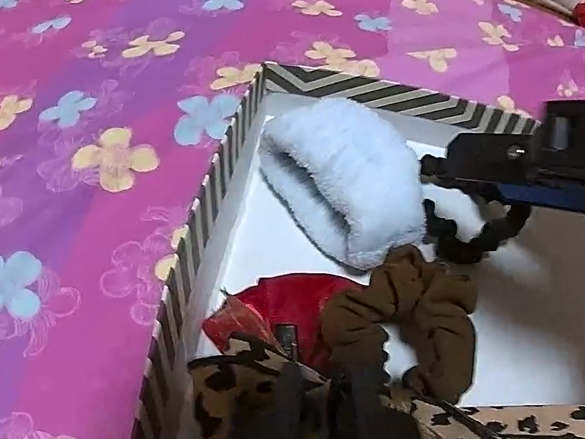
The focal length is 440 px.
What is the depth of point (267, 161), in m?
0.200
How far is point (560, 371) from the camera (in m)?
0.178
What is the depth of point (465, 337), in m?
0.148
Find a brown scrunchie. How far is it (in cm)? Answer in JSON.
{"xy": [430, 300], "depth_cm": 15.2}
